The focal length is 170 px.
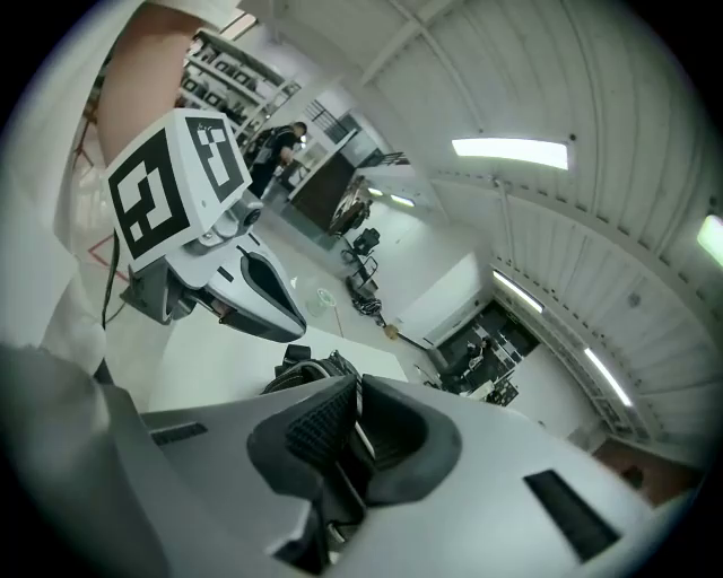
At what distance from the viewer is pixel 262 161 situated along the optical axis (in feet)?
3.606

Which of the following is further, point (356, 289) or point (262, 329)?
point (356, 289)

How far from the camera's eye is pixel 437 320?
12.827 feet

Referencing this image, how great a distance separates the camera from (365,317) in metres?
3.133

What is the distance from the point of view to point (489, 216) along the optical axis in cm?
231.1

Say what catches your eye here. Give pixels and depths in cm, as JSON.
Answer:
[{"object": "bag", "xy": [302, 369], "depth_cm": 17.3}]

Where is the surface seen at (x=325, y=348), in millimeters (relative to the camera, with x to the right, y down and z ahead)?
(-98, 156, 465)

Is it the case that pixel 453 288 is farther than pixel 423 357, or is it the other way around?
pixel 423 357

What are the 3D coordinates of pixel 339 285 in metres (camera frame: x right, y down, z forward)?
(-0.413, -0.162, 3.290)

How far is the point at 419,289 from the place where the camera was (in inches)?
128.56

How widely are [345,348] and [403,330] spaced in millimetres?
3410

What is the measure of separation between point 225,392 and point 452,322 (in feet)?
15.993

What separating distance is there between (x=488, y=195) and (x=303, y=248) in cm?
325.6

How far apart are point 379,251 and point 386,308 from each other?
5.878 ft

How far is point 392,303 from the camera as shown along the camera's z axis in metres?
3.569

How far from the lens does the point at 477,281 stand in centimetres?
347.0

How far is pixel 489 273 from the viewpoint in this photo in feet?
11.319

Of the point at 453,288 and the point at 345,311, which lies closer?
the point at 345,311
